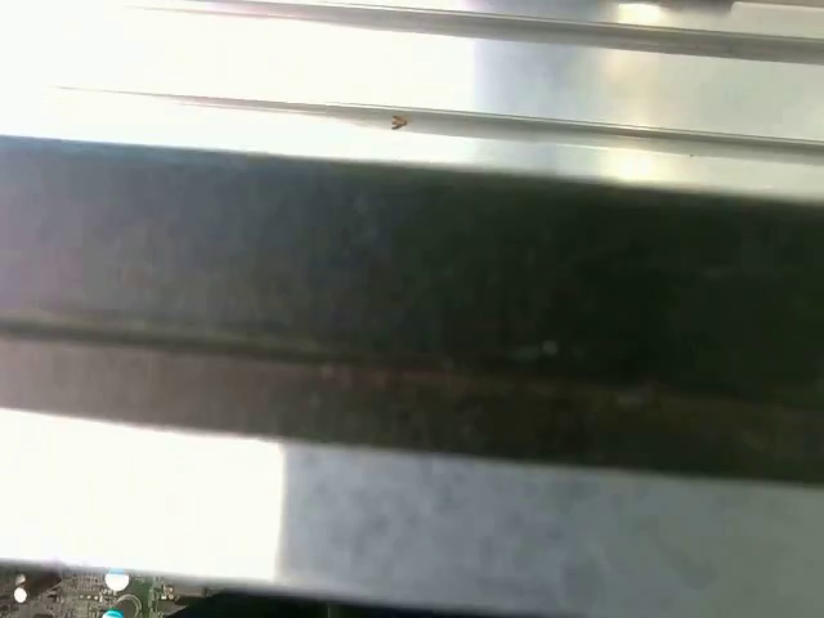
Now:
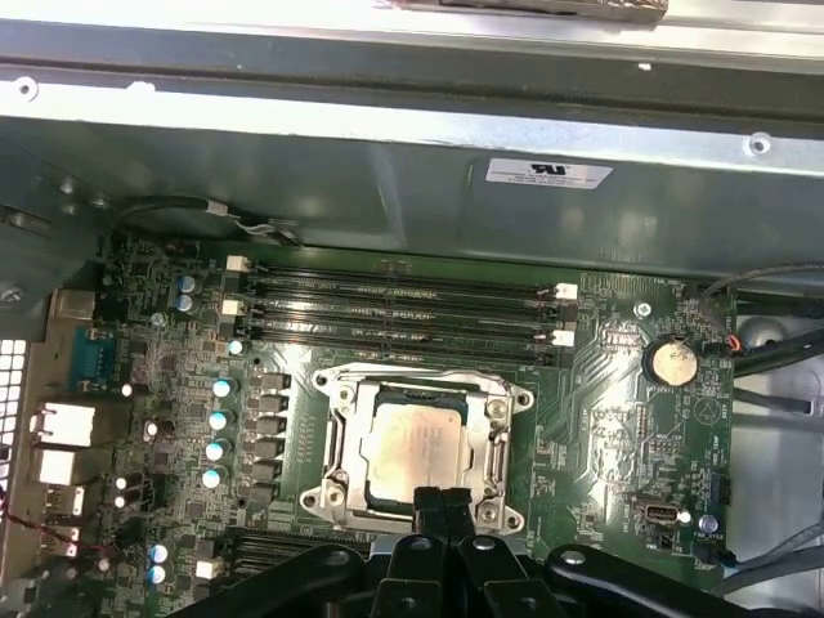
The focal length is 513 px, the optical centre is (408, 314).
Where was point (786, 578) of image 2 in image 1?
out of view
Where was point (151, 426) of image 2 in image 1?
[17, 592]
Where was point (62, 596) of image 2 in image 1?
out of view
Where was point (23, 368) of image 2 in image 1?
out of view
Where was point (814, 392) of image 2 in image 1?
out of view
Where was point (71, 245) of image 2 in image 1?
out of view
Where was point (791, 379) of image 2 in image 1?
out of view
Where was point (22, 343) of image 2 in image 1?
out of view
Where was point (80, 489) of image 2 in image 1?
out of view
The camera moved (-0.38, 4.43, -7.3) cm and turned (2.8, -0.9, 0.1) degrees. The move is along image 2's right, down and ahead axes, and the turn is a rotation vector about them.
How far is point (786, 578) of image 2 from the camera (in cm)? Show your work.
Same point in image 1: out of view, so can't triangulate
Estimated depth ~ 23.9 cm
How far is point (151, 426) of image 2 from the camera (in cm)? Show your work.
Same point in image 1: (17, 592)
Lens distortion: small
Corrected for the turn = (17, 592) rotated by (-2.8, 0.9, -0.1) degrees = (19, 622)
Disparity in y = 622 - 426 = 196 px
Pixels from centre = 622 - 314 = 308 px
Depth = (focal length * move down - pixels from centre * move ahead) / disparity = (513 * 4.43 - 308 * (-7.3)) / 196 = (2272.59 - (-2248.4)) / 196 = 4520.99 / 196 = 23.1 cm
